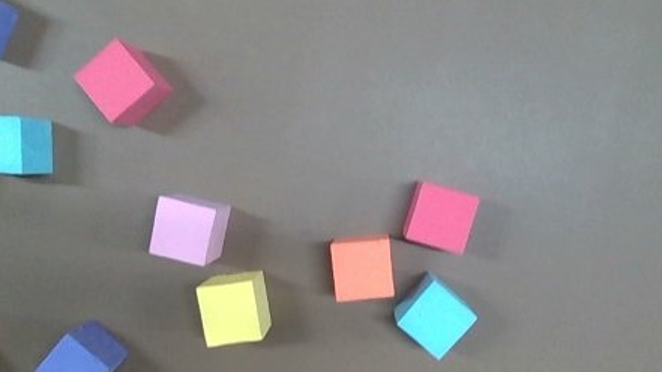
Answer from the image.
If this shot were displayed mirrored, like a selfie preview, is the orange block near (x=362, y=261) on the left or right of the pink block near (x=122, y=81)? left
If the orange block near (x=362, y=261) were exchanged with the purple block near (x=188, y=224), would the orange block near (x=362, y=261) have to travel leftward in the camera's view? yes
